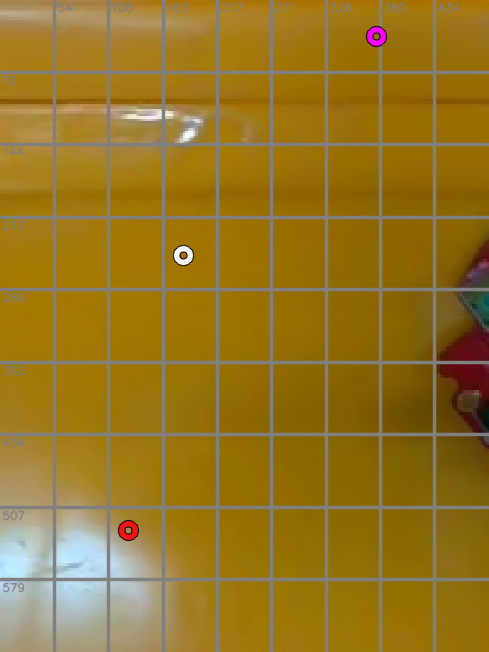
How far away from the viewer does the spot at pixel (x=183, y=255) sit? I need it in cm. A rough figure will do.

I'd estimate 22 cm.

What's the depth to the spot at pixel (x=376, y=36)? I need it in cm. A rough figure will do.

About 14 cm from the camera.

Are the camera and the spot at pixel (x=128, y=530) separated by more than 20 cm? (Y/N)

Y.

